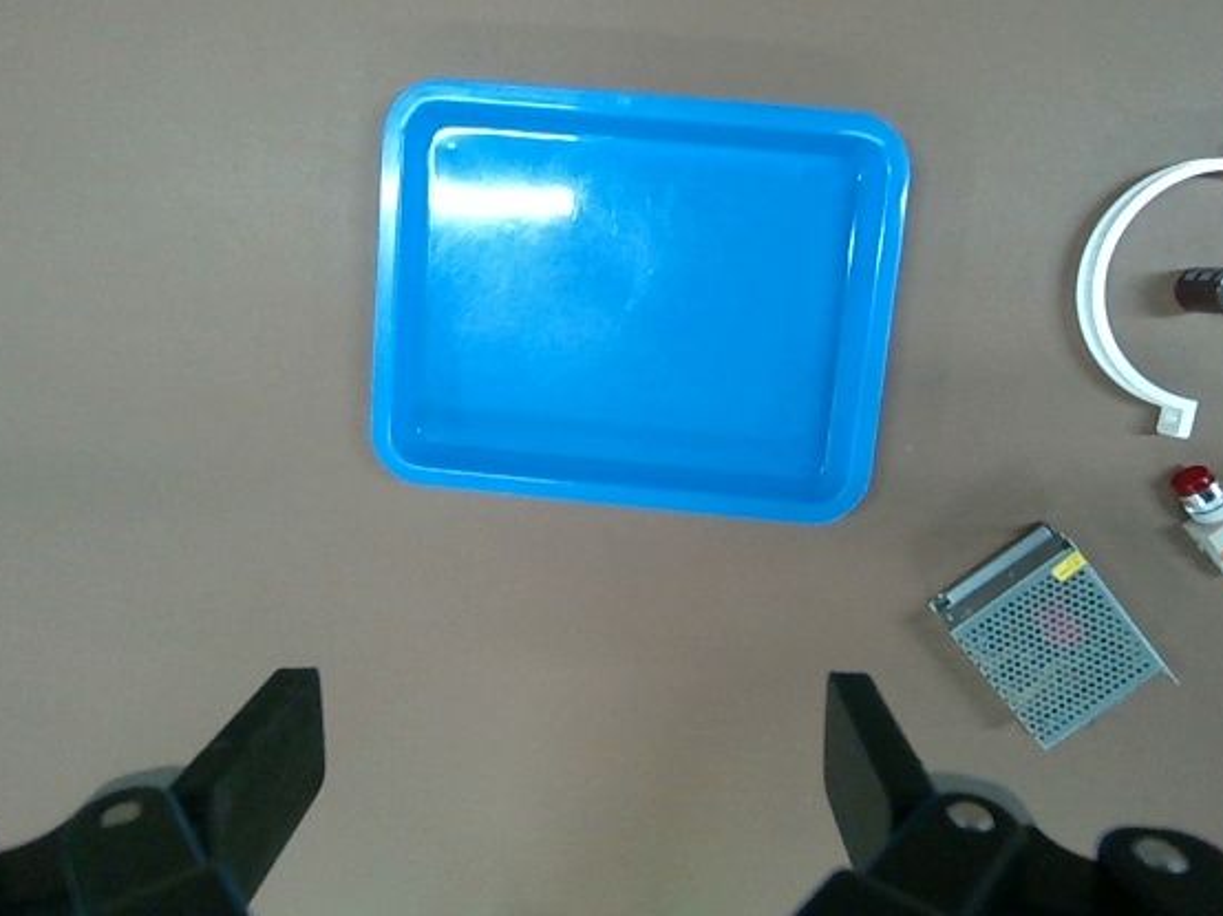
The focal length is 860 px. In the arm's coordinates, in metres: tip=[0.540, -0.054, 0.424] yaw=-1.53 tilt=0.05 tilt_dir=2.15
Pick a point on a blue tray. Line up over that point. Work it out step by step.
Blue tray: at (636, 296)
Spot straight below the gripper: (641, 414)
Error right in the picture ≈ -0.002 m
Error up in the picture ≈ 0.080 m
Picture right, in the arm's axes = (cos(yaw), sin(yaw)) = (cos(-1.53), sin(-1.53)) = (0.041, -0.999)
Picture up, in the arm's axes = (-sin(yaw), cos(yaw)) = (0.999, 0.041)
Move = error right × picture right + error up × picture up = -0.002 × (0.041, -0.999) + 0.080 × (0.999, 0.041) = (0.080, 0.005) m
Target = tip + move = (0.540, -0.054) + (0.080, 0.005) = (0.620, -0.049) m
Distance to move = √(0.080² + 0.005²) = 0.080 m
Already lined up (within 0.02 m)? 0.080 ≥ 0.02, so no
